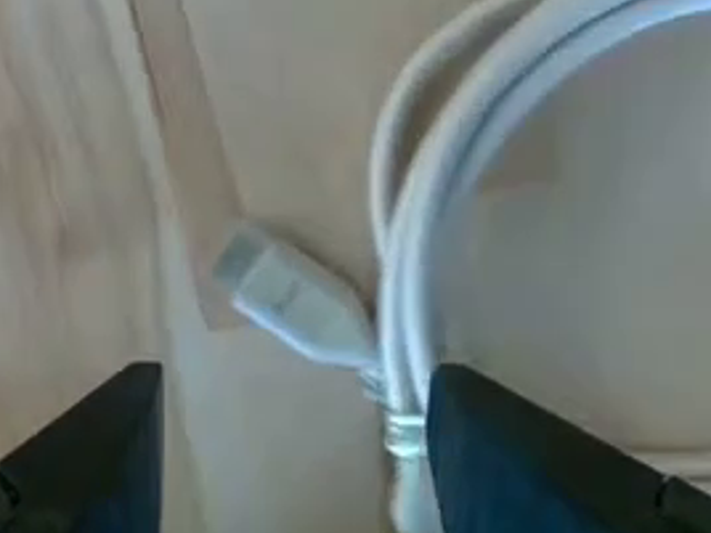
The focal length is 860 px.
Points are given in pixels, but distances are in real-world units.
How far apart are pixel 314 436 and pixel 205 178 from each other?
7.2 cm

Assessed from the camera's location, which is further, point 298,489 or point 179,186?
point 298,489

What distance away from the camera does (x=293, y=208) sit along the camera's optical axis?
8.22 inches

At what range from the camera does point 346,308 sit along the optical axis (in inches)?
8.42

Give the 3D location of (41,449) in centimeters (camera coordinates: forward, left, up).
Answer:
(7.5, 2.9, -1.7)

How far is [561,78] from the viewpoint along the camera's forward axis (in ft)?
0.618

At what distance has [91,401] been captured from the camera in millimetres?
88

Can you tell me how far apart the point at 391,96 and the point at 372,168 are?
1.7 centimetres

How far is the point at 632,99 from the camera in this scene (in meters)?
0.208

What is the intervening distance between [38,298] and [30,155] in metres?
0.037

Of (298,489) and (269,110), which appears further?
(298,489)

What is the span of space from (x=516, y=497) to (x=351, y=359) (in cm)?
13.5

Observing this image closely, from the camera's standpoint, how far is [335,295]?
0.701ft

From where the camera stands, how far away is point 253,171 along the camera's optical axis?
0.676ft

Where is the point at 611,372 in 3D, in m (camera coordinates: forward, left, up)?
(0.225, -0.062, -0.026)

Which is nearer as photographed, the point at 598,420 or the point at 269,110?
the point at 269,110

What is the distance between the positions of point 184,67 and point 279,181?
0.035 m

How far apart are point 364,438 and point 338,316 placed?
0.035 m

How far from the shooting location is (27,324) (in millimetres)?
211

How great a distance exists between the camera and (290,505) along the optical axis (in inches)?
9.01

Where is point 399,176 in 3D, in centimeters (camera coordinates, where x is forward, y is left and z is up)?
(20.6, -0.9, 2.1)
